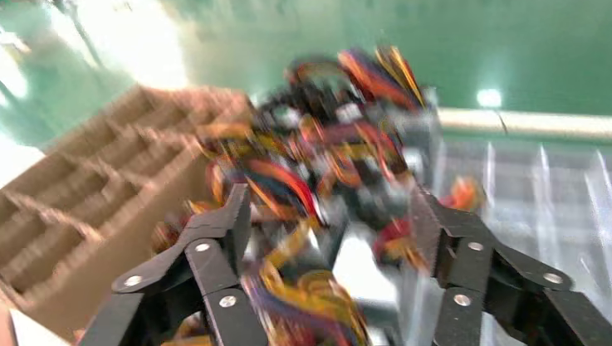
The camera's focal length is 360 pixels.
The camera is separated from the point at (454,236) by 114 millimeters.
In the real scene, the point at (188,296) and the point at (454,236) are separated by 84 millimeters, point to point.
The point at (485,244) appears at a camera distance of 109 millimeters.
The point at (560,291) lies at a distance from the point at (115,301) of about 112 millimeters.
